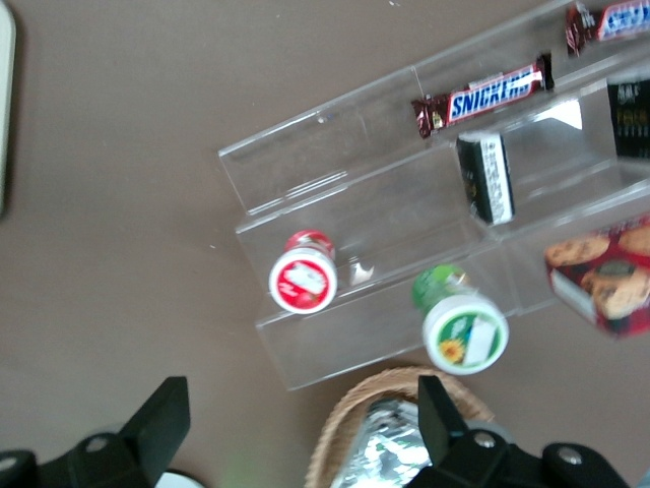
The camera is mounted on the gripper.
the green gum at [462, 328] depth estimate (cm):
26.7
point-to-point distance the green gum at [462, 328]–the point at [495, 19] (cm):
34.5
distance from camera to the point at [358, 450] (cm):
49.7
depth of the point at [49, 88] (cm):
44.8
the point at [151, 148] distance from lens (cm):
46.6
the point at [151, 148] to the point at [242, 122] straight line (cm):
11.5
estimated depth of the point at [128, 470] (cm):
8.2
